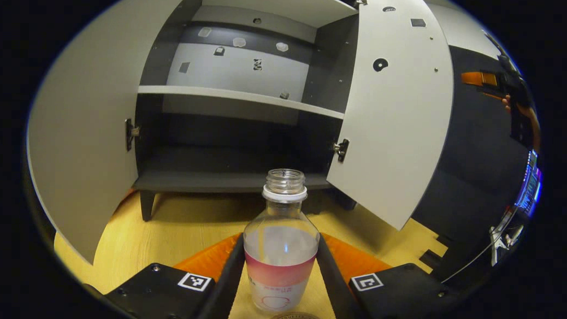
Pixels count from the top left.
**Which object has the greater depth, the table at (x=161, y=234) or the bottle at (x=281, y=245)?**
The table

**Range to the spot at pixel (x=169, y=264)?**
Approx. 20 centimeters

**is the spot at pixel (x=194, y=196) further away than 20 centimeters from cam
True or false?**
True

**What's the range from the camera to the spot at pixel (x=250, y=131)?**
Approx. 57 centimeters

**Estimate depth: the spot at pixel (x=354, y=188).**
Approx. 35 centimeters

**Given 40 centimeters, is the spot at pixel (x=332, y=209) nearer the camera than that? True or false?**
False

